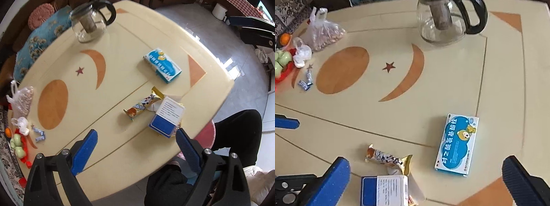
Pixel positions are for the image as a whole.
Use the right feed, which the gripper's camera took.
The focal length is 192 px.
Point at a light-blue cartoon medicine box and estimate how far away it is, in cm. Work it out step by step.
Location: (456, 145)
Edge pixels: (441, 140), (473, 147)
Span in the image = √((473 - 441)² + (147 - 140)²) = 33 px
Actual span ≈ 5.9 cm
Distance = focal length · actual span / span in the image = 192 · 5.9 / 33 = 34.3 cm
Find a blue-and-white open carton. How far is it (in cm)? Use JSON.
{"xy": [384, 191], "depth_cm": 29.7}
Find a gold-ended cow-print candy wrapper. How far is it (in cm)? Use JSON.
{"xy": [389, 158], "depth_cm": 33.7}
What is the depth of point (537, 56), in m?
0.414
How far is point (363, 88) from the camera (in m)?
0.486
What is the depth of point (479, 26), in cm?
44.1
